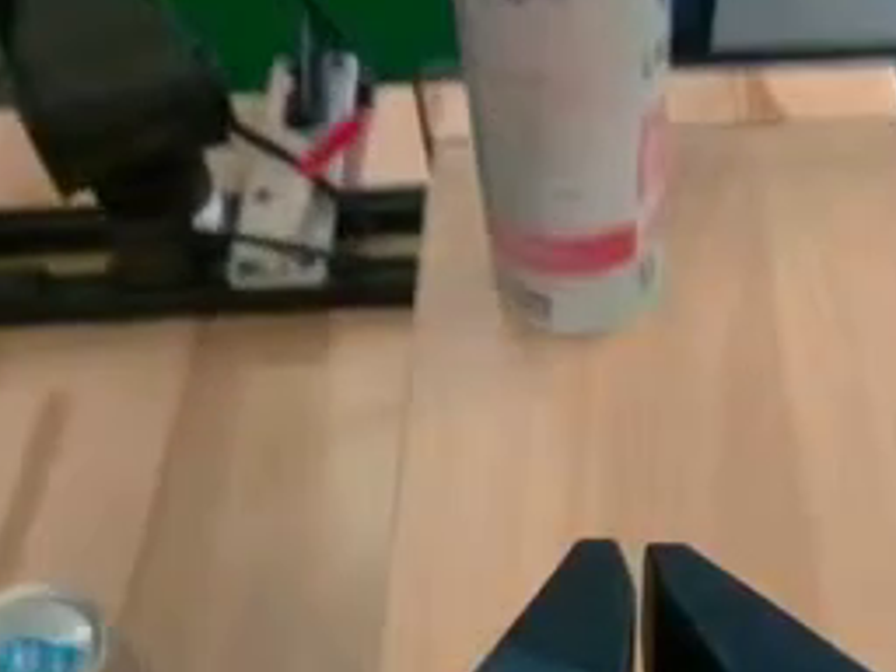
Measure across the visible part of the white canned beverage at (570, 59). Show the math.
True size ≈ 5.3 cm
Edges: (463, 59), (666, 59)
Size in pixels = 666 − 463 = 203 px
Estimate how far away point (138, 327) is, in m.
0.59
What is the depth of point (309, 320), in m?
0.59
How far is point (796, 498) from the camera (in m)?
0.33
